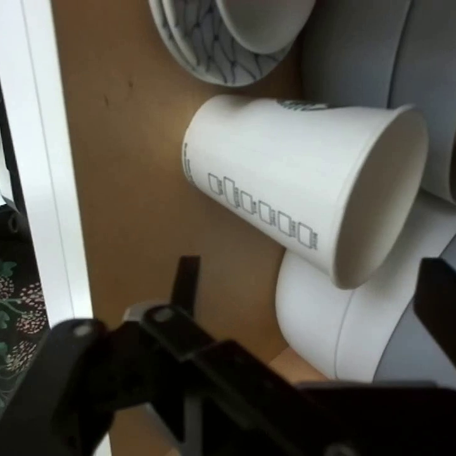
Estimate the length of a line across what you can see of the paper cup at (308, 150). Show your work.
True size ≈ 9.9 cm
Endpoints: (230, 95), (405, 219)
Size in the image = √((405 − 230)² + (219 − 95)²) = 214 px
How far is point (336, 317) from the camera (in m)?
0.312
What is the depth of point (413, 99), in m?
0.214
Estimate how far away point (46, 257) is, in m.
0.237
